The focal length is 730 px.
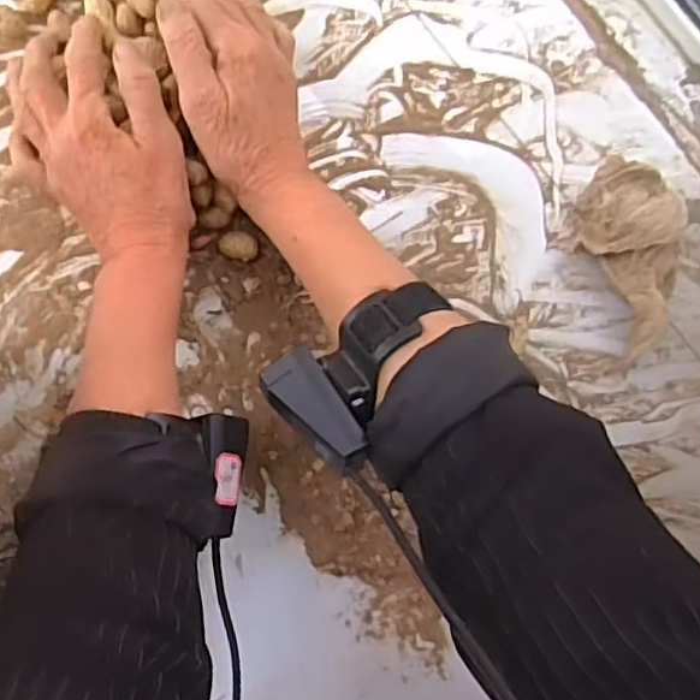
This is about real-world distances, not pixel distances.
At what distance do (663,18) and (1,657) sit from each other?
54.2cm

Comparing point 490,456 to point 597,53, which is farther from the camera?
point 597,53

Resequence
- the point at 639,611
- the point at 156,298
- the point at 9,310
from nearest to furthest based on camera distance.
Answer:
the point at 639,611, the point at 156,298, the point at 9,310

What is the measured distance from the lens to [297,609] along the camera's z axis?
474 mm

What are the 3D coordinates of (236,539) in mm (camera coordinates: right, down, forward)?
(-76, 128, 466)

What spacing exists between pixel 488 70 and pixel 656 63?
0.12 m

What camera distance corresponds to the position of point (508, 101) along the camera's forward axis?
50.8 centimetres

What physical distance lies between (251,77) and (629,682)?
34.4 cm

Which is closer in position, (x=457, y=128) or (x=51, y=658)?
(x=51, y=658)

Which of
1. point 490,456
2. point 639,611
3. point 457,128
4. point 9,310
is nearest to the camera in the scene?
point 639,611

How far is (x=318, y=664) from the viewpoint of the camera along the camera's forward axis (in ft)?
1.56

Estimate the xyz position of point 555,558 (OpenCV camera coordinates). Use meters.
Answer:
(0.077, 0.081, 0.275)

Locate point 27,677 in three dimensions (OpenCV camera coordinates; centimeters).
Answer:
(-11.8, 12.1, 24.7)

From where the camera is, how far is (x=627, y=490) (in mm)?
319

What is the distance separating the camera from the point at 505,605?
0.910 feet

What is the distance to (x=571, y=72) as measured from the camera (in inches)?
20.38

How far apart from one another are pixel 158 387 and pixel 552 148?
31.4 centimetres

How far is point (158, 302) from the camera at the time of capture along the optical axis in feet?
1.27

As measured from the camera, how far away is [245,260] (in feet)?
1.51

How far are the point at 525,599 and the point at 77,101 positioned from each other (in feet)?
1.11

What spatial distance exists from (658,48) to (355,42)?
0.21m

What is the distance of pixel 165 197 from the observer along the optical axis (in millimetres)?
404

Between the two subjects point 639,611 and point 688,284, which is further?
point 688,284
